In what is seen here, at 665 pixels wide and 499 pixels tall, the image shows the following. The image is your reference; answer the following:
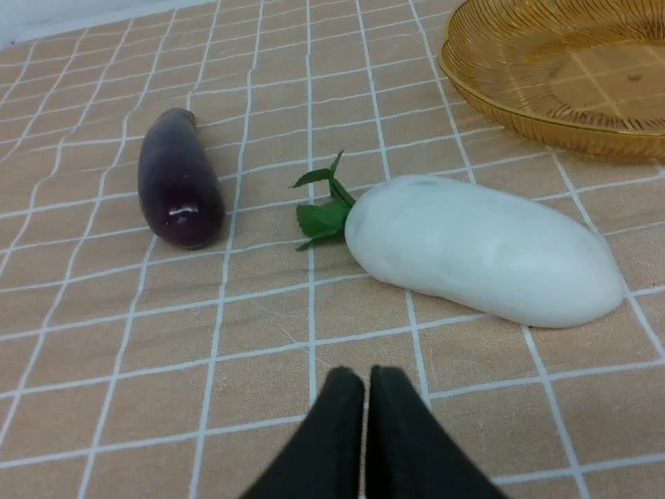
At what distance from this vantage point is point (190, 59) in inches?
22.37

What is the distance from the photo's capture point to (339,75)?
19.22 inches

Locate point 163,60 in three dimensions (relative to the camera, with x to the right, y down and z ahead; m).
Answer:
(-0.154, -0.172, 0.577)

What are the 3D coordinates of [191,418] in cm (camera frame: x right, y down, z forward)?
(-6.0, 7.2, 27.0)

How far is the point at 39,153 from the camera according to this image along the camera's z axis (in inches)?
19.08

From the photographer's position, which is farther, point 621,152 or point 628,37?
point 628,37

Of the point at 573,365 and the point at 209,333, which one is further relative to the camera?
the point at 209,333

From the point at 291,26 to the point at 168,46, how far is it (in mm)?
121

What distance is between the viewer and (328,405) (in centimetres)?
9.7

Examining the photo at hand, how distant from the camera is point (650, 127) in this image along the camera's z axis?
1.167 feet

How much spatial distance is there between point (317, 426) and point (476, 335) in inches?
7.58

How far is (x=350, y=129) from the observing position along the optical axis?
424 mm

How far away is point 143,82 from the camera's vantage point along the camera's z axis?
1.808 ft

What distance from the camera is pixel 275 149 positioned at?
42.4 cm

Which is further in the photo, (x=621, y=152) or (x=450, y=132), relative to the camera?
(x=450, y=132)

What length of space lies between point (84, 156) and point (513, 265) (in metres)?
0.345

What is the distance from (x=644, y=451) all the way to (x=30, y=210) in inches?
15.20

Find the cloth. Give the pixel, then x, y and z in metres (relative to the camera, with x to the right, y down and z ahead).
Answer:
[43, 311], at (-0.156, 0.034, 0.344)
